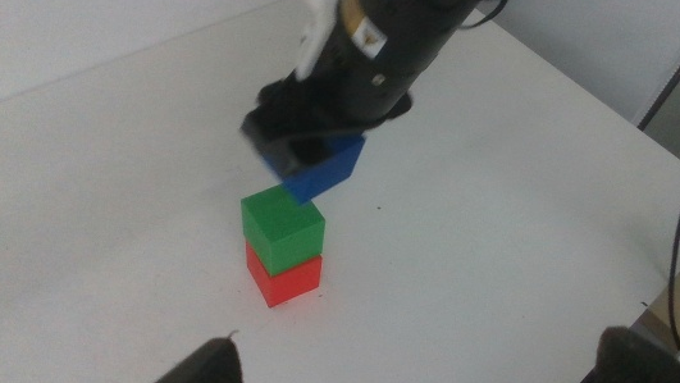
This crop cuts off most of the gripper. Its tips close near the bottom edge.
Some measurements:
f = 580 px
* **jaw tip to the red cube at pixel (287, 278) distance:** 39.4cm
